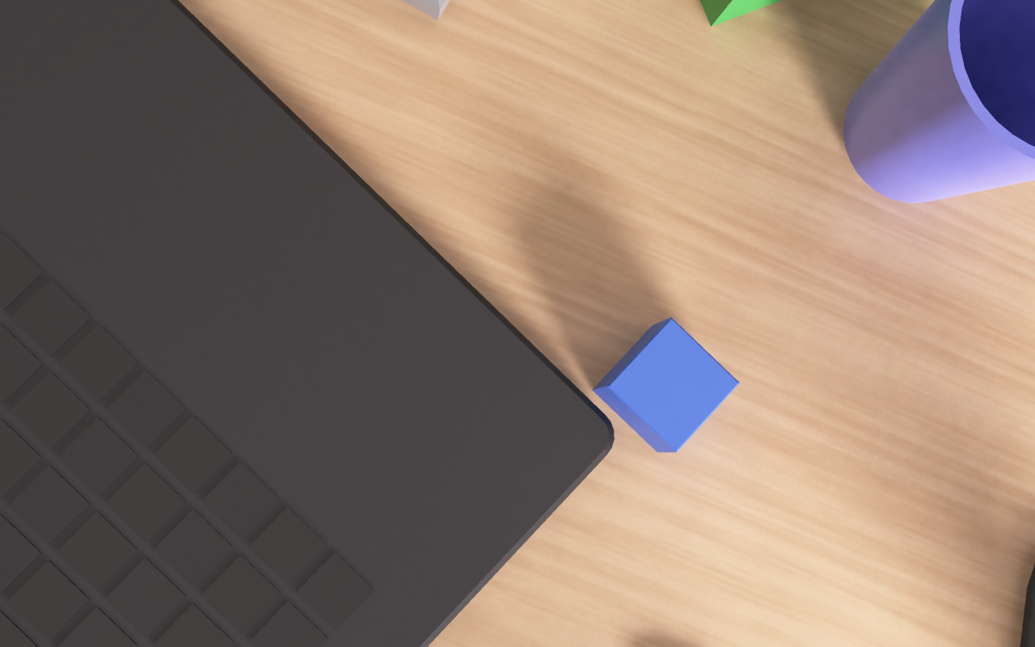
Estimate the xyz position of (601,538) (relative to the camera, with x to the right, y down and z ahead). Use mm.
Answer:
(26, 66, 422)

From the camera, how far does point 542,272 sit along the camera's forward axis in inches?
16.82

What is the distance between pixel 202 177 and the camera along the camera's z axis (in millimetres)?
405

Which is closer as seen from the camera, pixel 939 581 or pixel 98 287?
pixel 98 287

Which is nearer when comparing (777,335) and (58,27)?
(58,27)

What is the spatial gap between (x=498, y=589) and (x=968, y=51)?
0.720 feet

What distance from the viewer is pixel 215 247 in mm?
403

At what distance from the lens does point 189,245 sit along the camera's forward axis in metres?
0.402

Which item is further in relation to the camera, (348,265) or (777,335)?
(777,335)

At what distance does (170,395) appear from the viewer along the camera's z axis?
39.7 cm

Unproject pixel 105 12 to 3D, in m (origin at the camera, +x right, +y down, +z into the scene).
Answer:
(-0.122, -0.092, 0.406)

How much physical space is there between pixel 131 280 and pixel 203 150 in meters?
0.044

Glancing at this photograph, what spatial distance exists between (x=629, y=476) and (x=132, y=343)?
15.5cm

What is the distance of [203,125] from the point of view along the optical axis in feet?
1.332

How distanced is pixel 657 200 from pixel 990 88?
11.0 cm

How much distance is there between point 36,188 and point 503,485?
0.162 m

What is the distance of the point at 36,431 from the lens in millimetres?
392

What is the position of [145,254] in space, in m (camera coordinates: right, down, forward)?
(-0.109, -0.020, 0.401)

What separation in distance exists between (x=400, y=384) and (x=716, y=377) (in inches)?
3.66

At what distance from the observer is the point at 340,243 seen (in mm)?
407

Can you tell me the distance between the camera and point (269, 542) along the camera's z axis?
396 mm
